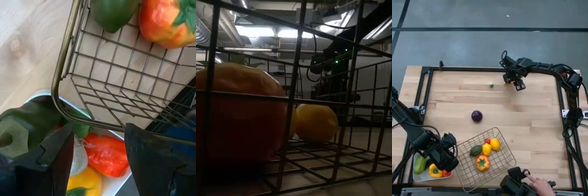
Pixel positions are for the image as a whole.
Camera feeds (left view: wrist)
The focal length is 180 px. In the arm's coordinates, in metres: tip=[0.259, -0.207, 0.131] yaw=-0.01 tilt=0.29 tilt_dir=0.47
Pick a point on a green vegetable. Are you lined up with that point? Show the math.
Green vegetable: at (24, 128)
Spot straight below the gripper: (72, 106)
Offset right in the picture ≈ -0.042 m
Offset up in the picture ≈ 0.001 m
Picture right, in the arm's axes = (cos(yaw), sin(yaw)) = (cos(-0.01), sin(-0.01)) = (1.000, -0.010)
Picture up, in the arm's axes = (-sin(yaw), cos(yaw)) = (0.010, 1.000)
Move = offset right × picture right + offset up × picture up = -0.042 × (1.000, -0.010) + 0.001 × (0.010, 1.000) = (-0.042, 0.001) m
Target = tip + move = (0.259, -0.207) + (-0.042, 0.001) = (0.217, -0.206) m
Distance to move = √((-0.042)² + 0.001²) = 0.042 m
Lined up (within 0.02 m)? 0.042 ≥ 0.02, so no
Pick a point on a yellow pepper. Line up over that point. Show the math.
Yellow pepper: at (84, 182)
Spot straight below the gripper: (72, 106)
Offset right in the picture ≈ 0.013 m
Offset up in the picture ≈ -0.088 m
Picture right, in the arm's axes = (cos(yaw), sin(yaw)) = (cos(-0.01), sin(-0.01)) = (1.000, -0.010)
Picture up, in the arm's axes = (-sin(yaw), cos(yaw)) = (0.010, 1.000)
Move = offset right × picture right + offset up × picture up = 0.013 × (1.000, -0.010) + (-0.088) × (0.010, 1.000) = (0.012, -0.088) m
Target = tip + move = (0.259, -0.207) + (0.012, -0.088) = (0.271, -0.295) m
Distance to move = √(0.012² + (-0.088)²) = 0.089 m
Already lined up (within 0.02 m)? 0.089 ≥ 0.02, so no
